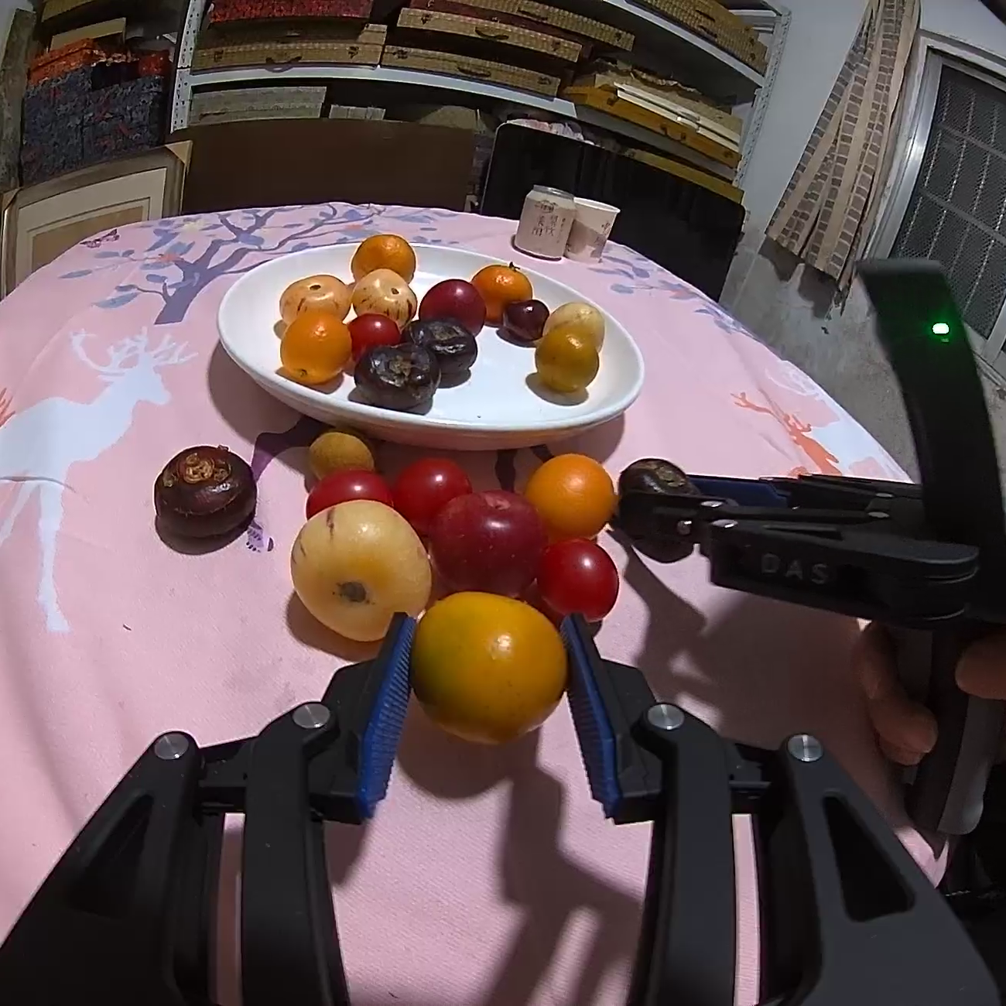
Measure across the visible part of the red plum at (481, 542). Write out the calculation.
Real size ~ 3.8 cm
Edges: (429, 539), (546, 546)
Apparent size = sqrt((546 - 429)**2 + (546 - 539)**2) = 117 px
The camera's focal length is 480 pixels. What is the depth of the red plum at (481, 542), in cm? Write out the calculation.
Depth = focal length * real size / apparent size = 480 * 3.8 / 117 = 15.6 cm
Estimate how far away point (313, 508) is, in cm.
15.8
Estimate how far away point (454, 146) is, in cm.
107.9
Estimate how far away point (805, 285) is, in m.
1.265
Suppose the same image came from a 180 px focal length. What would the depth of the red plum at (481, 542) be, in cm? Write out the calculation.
Depth = focal length * real size / apparent size = 180 * 3.8 / 117 = 5.8 cm
